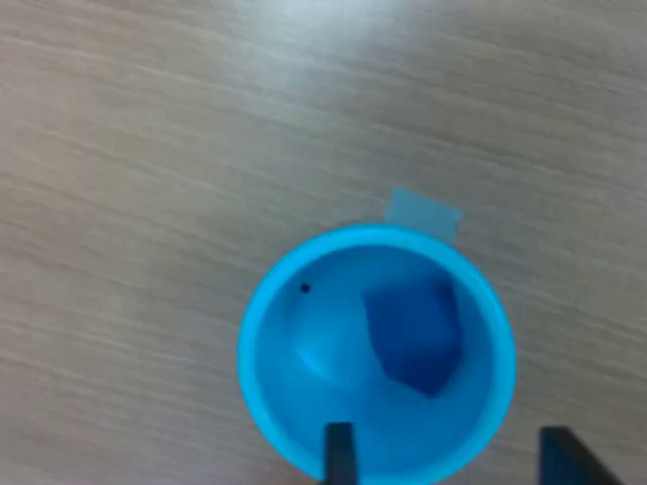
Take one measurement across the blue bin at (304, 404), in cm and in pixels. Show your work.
Physical size ≈ 9.9 cm
Opposite edges: (238, 354), (515, 354)
Apparent size = 515 − 238 = 277 px
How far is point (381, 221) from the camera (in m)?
0.287
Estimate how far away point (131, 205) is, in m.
0.296
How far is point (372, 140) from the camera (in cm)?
28.1
